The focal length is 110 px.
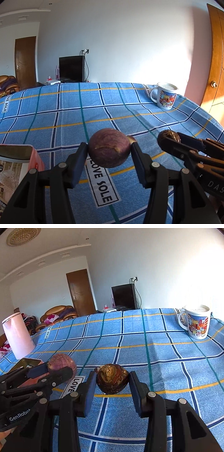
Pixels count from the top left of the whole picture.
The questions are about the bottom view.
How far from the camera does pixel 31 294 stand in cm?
301.1

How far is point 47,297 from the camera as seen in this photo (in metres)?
3.38

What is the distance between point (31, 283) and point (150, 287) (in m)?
4.29

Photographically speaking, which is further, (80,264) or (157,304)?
(80,264)

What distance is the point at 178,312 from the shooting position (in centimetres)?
35.3

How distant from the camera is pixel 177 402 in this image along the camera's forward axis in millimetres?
60

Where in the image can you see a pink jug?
(18, 338)

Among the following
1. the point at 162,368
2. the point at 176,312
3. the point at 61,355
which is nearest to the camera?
the point at 61,355

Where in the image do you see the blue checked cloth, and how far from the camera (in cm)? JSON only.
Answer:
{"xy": [145, 340], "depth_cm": 30.6}

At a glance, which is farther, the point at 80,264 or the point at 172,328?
the point at 80,264

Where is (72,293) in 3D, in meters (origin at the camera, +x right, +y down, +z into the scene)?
(-1.610, -1.909, 3.786)

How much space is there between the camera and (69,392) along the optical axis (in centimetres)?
18.4

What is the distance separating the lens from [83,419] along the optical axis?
0.421ft

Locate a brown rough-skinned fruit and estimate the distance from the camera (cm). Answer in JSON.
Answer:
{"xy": [112, 379], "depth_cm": 10.7}

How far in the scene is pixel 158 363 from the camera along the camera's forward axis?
205 millimetres

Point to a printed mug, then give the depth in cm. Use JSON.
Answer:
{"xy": [196, 322], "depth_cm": 23.2}

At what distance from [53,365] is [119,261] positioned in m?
2.18

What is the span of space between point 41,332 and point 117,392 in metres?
0.59

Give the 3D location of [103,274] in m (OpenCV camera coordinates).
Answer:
(-0.231, -1.854, 2.553)

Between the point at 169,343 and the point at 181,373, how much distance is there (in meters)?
0.12

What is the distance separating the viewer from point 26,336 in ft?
1.31
